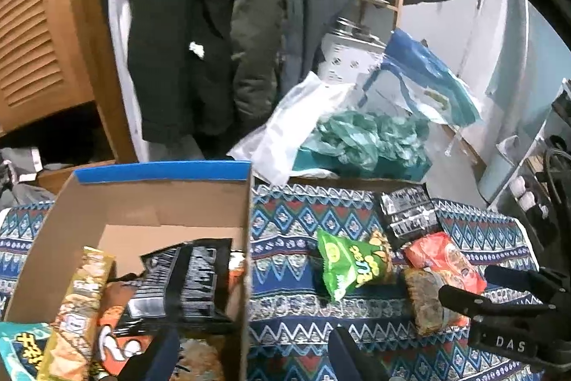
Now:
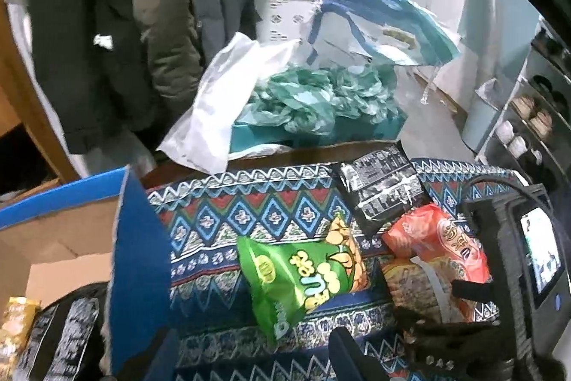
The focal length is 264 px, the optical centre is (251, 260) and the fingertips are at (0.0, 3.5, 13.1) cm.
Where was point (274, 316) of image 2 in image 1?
[335, 284]
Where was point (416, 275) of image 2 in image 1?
[427, 279]
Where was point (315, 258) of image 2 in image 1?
[363, 252]
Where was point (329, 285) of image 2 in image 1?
[372, 269]
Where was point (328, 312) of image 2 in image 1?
[363, 296]
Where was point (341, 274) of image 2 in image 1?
[380, 264]
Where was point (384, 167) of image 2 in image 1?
[411, 201]
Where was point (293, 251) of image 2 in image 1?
[350, 244]
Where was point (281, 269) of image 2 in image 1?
[343, 253]
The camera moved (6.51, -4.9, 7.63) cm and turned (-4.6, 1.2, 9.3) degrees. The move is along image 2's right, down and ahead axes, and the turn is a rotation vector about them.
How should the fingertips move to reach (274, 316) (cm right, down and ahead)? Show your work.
Match in image 1: (335, 284)
Lens distortion: small
With the camera's turn undone = (335, 284) rotated by (4.6, -1.2, -9.3) degrees = (330, 249)
Parallax in y = 249 − 316 = -67 px
Pixels from centre = 249 − 260 = -11 px
Depth = (focal length × move down − pixels from centre × move ahead) ÷ parallax = (264 × (-4.9) − (-11) × 7.63) ÷ (-67) = (-1293.6 − (-83.93)) ÷ (-67) = -1209.67 ÷ (-67) = 18.1 cm
Right of the camera = (x − centre x) × depth ÷ focal length = (274 − 251) × 18.1 ÷ 264 = 1.6 cm
Down from the camera = (y − centre y) × depth ÷ focal length = (316 − 260) × 18.1 ÷ 264 = 3.8 cm
Offset = (right, down, depth) − fingertips = (1.6, 3.8, 18.1) − (0.0, 3.5, 13.1) = (1.6, 0.3, 5.0) cm
Between the fingers? no
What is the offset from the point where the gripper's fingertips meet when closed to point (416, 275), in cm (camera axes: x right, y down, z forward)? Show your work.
Match in image 1: (427, 279)
Lens distortion: too large to triangulate
Depth by eye ≈ 20.5 cm
Right of the camera ≈ 14.9 cm
Down from the camera ≈ 1.4 cm
Offset = (right, down, depth) − fingertips = (14.9, 1.4, 20.5) − (0.0, 3.5, 13.1) = (14.9, -2.1, 7.4) cm
Between the fingers? no
